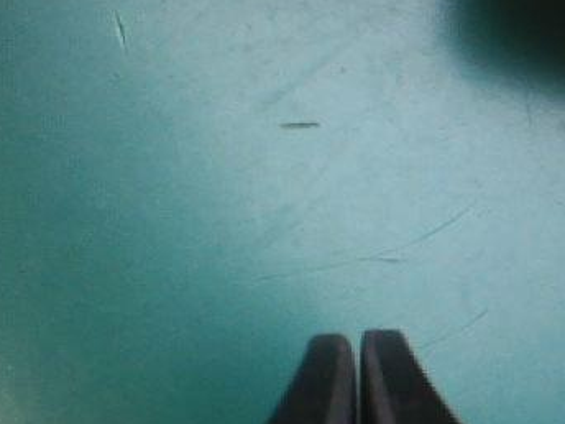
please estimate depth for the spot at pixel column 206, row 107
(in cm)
20.6
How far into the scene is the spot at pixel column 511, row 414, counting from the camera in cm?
19.6
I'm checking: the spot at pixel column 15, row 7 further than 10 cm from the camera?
Yep.
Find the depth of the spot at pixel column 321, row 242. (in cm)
20.1
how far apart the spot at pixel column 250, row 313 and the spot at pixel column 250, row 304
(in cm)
0.2
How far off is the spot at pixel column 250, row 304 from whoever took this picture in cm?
19.9
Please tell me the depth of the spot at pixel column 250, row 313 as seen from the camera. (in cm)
19.9
